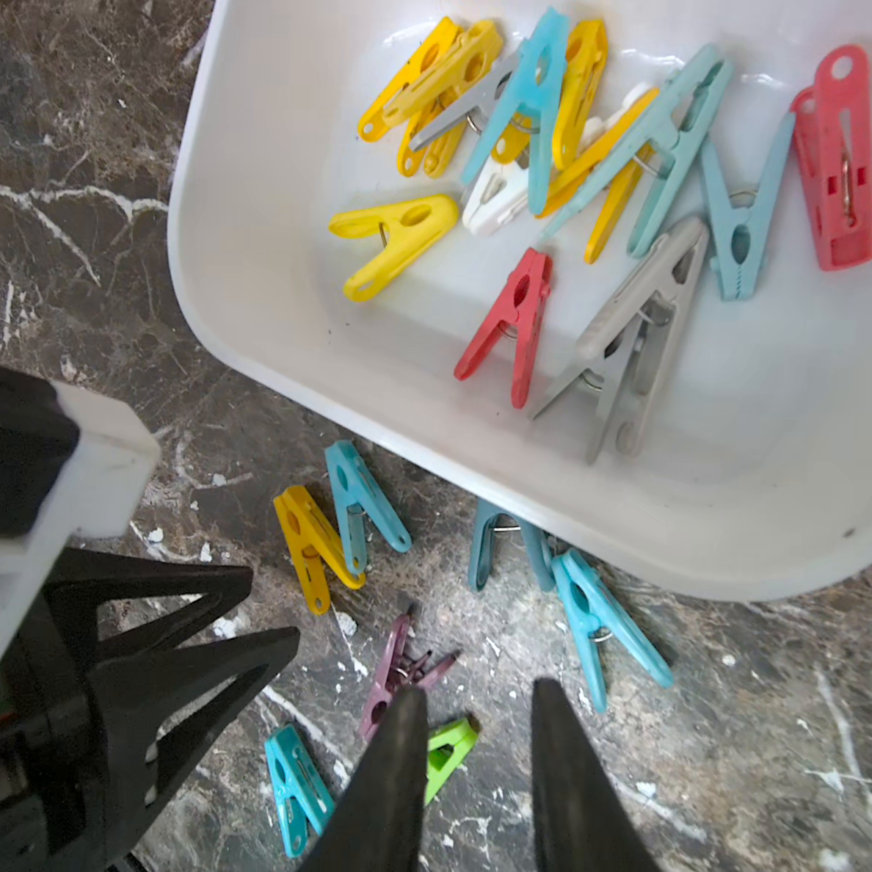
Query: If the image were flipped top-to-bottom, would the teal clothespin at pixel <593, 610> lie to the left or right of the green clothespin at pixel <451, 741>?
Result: right
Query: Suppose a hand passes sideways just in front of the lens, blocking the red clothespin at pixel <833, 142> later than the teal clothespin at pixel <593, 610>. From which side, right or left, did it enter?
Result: left
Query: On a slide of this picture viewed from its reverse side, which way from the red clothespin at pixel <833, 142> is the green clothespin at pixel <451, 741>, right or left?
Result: right
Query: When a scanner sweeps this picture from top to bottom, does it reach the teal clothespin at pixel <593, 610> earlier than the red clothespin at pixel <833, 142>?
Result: no
